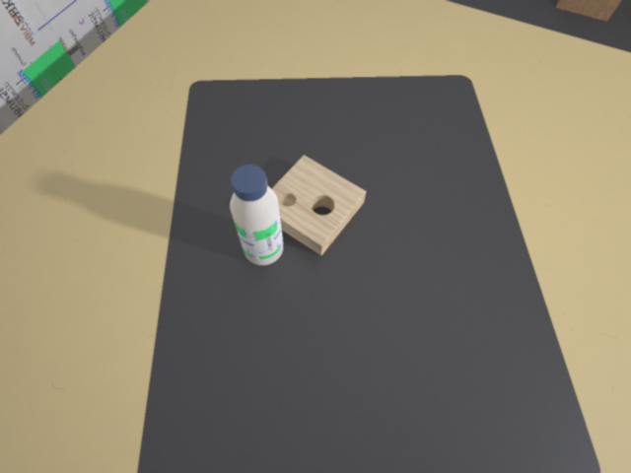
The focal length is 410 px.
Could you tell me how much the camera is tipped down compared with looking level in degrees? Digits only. 62
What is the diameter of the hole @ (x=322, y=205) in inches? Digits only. 1.1
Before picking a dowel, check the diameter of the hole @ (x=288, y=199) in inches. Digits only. 0.7
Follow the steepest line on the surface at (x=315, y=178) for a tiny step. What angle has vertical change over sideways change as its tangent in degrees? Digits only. 0
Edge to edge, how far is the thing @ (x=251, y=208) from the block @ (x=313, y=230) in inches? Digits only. 0.3
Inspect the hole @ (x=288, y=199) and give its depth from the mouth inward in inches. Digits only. 0.3
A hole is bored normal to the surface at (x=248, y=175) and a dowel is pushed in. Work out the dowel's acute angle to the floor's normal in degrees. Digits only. 0
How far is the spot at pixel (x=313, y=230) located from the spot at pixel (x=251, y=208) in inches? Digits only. 4.1
